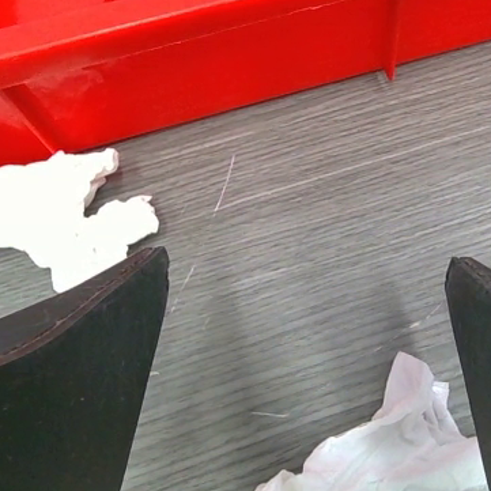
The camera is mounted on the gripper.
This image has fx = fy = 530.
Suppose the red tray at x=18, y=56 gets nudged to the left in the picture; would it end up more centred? No
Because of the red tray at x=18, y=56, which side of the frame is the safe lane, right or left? Right
